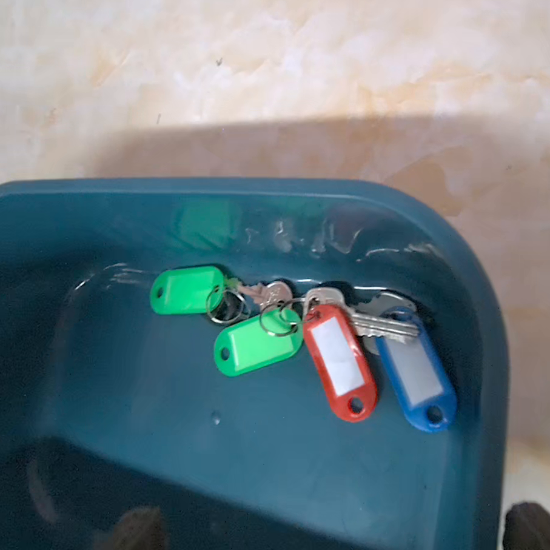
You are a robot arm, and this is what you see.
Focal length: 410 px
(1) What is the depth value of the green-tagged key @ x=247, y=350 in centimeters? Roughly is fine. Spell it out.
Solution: eighteen centimetres
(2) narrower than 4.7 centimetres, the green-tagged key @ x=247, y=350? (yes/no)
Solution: yes
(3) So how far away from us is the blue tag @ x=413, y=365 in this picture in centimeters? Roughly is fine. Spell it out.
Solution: sixteen centimetres
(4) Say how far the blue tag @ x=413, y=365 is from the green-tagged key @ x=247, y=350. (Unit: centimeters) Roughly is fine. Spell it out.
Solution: seven centimetres
